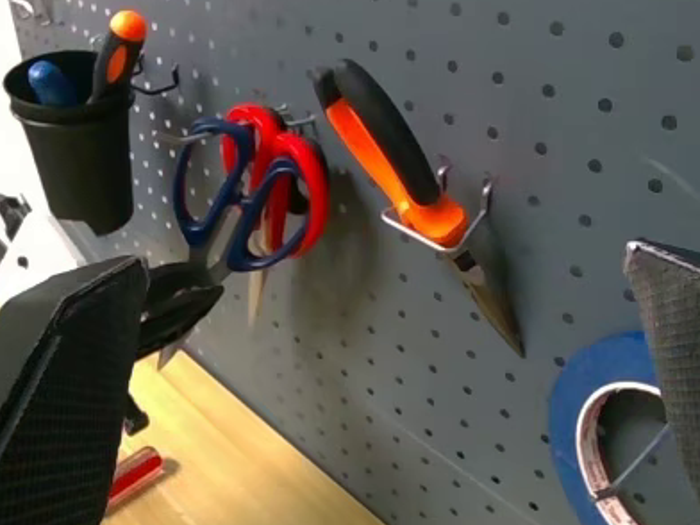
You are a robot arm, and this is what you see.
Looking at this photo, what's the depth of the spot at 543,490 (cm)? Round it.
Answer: Roughly 39 centimeters
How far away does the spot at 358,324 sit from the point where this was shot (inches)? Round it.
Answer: Roughly 18 inches
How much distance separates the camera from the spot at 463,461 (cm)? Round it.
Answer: Roughly 44 centimeters
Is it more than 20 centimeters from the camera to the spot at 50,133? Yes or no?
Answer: Yes
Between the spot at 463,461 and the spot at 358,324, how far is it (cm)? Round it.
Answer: Roughly 11 centimeters
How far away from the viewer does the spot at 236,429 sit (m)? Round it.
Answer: Roughly 0.57 meters
